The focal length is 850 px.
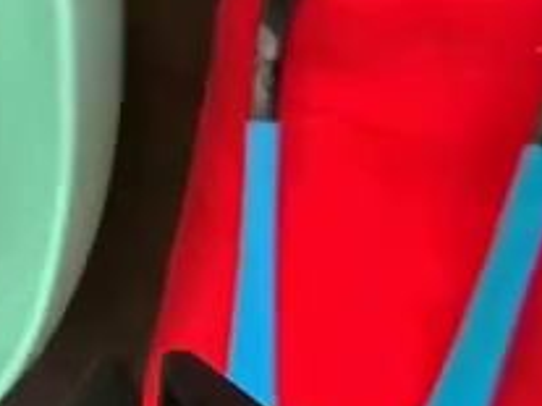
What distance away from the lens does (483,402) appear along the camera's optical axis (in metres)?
0.15

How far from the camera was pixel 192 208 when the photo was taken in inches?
6.93

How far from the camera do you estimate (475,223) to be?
141 mm

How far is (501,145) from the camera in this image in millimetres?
135

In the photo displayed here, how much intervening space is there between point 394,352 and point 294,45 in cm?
5.6

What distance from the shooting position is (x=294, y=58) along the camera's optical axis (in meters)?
0.15

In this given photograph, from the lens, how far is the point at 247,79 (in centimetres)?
16.0

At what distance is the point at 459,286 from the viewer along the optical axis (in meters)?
0.15

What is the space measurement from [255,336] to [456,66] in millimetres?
68

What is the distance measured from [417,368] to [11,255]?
108 mm

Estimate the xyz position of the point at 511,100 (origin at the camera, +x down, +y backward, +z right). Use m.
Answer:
(-0.014, -0.132, 0.032)

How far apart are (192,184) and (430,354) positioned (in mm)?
56

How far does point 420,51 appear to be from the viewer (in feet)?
0.46

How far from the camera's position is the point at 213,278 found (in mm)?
177

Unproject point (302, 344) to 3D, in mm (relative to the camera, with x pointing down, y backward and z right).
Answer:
(28, -171, 5)

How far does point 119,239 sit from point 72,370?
0.05 metres

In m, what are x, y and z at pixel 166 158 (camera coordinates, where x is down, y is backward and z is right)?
(-0.009, -0.179, -0.022)

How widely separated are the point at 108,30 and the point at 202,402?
77 millimetres
